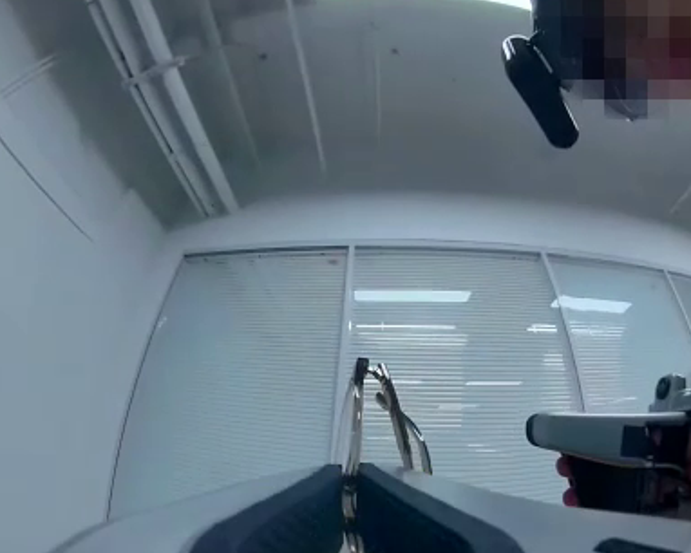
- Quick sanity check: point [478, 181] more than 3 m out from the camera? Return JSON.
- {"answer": false}
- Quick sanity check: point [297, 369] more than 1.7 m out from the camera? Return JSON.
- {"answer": false}
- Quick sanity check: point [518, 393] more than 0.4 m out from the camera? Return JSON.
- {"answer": true}
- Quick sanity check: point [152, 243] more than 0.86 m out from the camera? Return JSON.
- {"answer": true}
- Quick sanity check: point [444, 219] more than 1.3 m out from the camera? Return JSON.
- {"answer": true}
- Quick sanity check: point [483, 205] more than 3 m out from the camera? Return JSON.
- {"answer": false}
